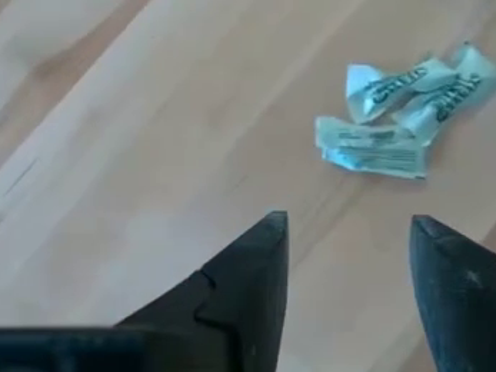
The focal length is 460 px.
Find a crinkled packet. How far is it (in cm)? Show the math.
Location: (375, 90)
Endpoints: (346, 94), (439, 87)
Apparent size = √((439 − 346)² + (94 − 87)²) = 93 px
True size ≈ 5.0 cm
Depth = focal length × true size / apparent size = 460 × 5.0 / 93 = 24.7 cm
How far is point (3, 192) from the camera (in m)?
0.250
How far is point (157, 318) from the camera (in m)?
0.060
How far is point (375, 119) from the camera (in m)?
0.253
